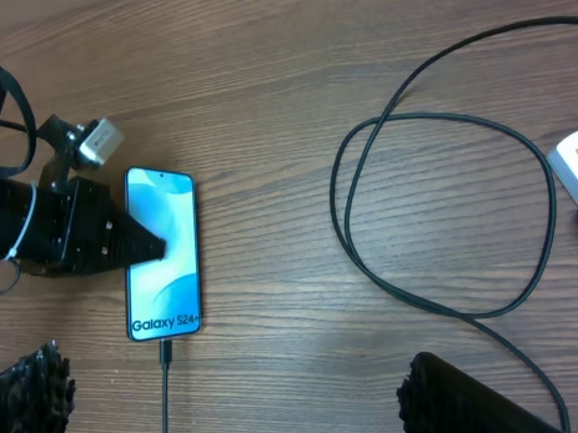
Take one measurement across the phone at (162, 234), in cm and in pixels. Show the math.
Real size ≈ 15.7 cm
Edges: (162, 171), (163, 337)
Size in pixels = sqrt((163 - 162)^2 + (337 - 171)^2) = 166 px
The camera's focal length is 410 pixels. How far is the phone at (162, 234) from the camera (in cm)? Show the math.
Distance = focal length * real size / size in pixels = 410 * 15.7 / 166 = 38.8 cm
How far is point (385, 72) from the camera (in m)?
0.413
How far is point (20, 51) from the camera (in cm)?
54.9
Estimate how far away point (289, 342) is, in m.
0.388
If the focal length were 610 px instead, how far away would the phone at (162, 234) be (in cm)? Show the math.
Distance = focal length * real size / size in pixels = 610 * 15.7 / 166 = 57.7 cm
